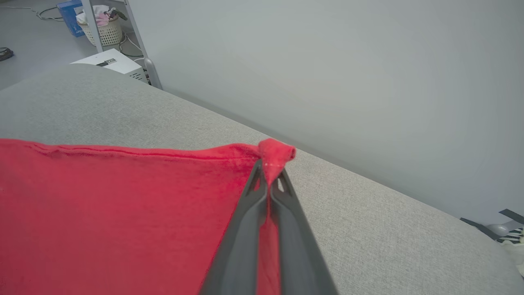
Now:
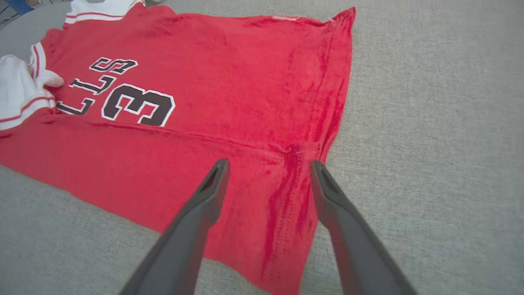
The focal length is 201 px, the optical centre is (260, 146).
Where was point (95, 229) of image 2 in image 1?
out of view
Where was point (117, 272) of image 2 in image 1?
out of view
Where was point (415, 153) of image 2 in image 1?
out of view
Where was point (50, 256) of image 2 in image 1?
out of view
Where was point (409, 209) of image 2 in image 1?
out of view
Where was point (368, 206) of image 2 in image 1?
out of view
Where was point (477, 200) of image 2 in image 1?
out of view
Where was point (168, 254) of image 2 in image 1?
on the gripper
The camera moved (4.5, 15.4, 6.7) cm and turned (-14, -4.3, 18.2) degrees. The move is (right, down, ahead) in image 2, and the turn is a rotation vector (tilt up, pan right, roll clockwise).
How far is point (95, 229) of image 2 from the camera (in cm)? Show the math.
Match in image 1: out of view, so can't triangulate
Depth ≈ 16.5 cm
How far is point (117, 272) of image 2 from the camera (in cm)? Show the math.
Match in image 1: out of view, so can't triangulate
Depth ≈ 15.1 cm
